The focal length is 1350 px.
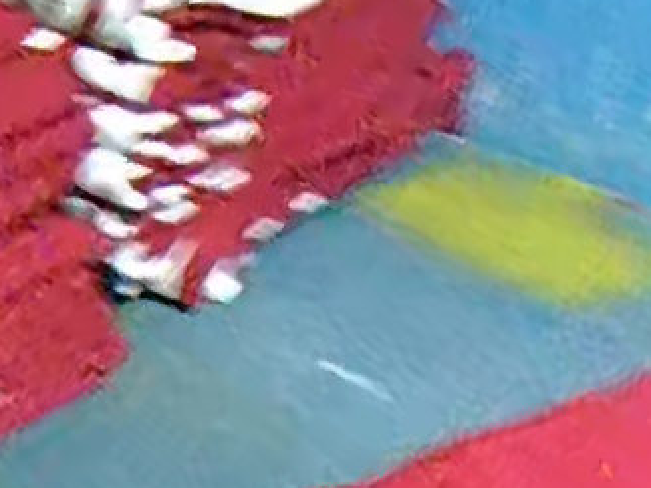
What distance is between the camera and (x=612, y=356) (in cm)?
84.0

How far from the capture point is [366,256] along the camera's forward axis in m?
0.852

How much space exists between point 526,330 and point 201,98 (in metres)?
0.248

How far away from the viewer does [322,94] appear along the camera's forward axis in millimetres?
823

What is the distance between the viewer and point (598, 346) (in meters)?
0.842

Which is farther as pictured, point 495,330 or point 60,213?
point 495,330

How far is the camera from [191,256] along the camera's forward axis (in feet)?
2.588

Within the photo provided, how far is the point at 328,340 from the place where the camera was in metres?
0.827

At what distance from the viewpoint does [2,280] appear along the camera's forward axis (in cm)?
67.9

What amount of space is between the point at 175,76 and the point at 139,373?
0.167 m

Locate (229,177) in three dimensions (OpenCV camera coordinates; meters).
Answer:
(-0.057, -0.039, 0.792)

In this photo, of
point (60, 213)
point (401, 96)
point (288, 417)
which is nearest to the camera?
point (60, 213)

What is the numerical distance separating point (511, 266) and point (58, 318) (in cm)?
29.2

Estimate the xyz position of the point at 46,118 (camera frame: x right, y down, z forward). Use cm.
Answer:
(-14.3, -6.5, 68.2)

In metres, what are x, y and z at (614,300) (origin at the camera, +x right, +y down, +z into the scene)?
(0.171, 0.034, 0.849)

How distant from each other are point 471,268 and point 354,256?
7.2 centimetres

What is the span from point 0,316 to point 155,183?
121mm

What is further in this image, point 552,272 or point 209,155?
point 552,272

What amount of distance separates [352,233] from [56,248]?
0.215 m

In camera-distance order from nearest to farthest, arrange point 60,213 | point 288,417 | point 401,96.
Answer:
point 60,213 → point 288,417 → point 401,96

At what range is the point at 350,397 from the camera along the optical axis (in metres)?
0.806

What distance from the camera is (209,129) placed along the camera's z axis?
2.532 ft
